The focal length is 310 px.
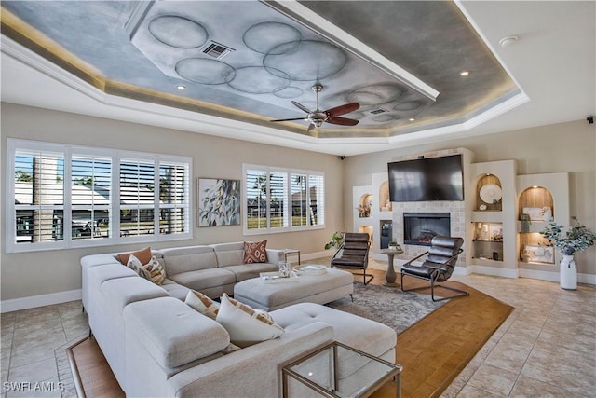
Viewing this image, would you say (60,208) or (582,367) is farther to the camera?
(60,208)

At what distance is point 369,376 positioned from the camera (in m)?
1.59

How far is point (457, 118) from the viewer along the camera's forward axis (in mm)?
6566

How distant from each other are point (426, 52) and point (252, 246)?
3932 mm

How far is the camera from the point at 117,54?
374 cm

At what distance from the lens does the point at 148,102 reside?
5012 mm

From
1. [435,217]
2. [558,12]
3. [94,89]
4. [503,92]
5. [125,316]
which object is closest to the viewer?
[125,316]

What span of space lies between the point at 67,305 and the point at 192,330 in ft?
14.0

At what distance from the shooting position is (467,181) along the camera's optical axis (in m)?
6.67

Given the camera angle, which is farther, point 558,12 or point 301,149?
point 301,149

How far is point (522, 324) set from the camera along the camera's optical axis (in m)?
3.79

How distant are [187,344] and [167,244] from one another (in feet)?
15.3

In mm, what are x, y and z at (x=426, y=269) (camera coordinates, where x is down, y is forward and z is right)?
(1167, 5113, 2111)

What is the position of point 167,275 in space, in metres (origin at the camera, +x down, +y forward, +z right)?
(1.12, 4.55, -1.92)

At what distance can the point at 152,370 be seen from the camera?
1.68m

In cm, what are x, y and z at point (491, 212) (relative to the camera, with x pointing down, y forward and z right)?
(27, 654, 407)

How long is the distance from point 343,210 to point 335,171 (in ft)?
3.98

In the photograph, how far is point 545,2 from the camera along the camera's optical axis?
2.38m

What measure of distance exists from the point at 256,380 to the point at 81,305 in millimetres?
4341

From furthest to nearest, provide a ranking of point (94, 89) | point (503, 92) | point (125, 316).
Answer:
1. point (503, 92)
2. point (94, 89)
3. point (125, 316)

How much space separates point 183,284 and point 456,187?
5678mm

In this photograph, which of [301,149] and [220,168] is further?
[301,149]

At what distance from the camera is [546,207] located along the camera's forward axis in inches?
239
